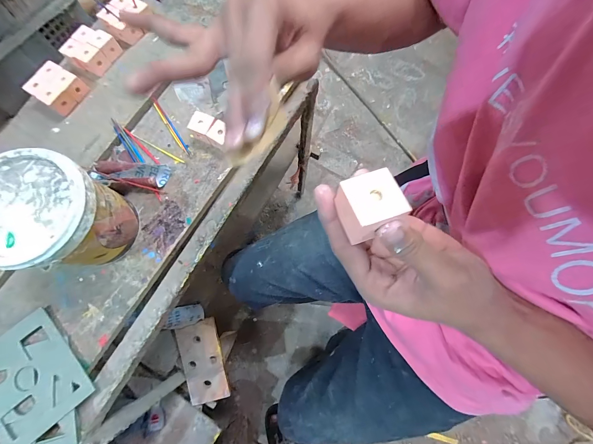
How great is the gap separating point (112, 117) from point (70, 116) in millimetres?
73

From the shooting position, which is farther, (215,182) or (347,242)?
(215,182)

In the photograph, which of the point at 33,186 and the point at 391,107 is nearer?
the point at 33,186

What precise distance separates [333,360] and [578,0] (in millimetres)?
487

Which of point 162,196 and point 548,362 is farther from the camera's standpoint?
point 162,196

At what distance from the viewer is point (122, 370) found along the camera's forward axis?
391 millimetres

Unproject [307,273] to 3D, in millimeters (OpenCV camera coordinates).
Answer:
(18, 87, 473)

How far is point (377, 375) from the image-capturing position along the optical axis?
41.2 cm

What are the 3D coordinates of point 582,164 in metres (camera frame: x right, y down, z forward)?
(0.162, -0.032, 0.158)

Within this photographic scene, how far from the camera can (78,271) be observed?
0.395m

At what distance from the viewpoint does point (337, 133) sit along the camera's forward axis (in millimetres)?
1172

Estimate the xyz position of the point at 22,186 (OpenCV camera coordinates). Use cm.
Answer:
(-29.1, -3.7, 29.7)

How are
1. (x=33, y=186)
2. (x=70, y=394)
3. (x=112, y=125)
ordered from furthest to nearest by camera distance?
1. (x=112, y=125)
2. (x=70, y=394)
3. (x=33, y=186)

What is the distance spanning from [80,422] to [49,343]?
0.373ft

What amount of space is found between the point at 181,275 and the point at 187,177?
149 millimetres

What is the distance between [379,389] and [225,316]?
2.251 feet

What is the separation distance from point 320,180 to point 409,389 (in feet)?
2.707

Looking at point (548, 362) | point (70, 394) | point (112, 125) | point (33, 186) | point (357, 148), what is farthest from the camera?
point (357, 148)

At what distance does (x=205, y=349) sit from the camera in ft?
2.180

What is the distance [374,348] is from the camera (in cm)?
42.2

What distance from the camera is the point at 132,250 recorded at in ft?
1.328

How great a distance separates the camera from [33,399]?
0.358m

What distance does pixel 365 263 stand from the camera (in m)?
0.186
